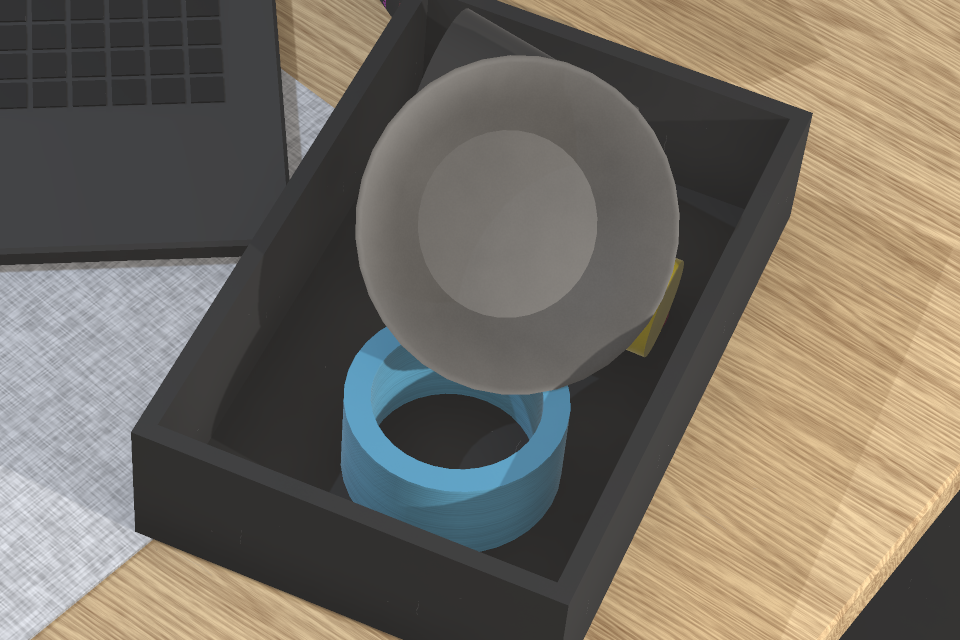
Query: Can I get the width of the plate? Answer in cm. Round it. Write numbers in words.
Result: fifteen centimetres
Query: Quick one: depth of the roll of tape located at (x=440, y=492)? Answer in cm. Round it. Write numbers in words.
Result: one hundred thirty-five centimetres
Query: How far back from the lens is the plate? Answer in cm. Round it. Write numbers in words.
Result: one hundred thirty-nine centimetres
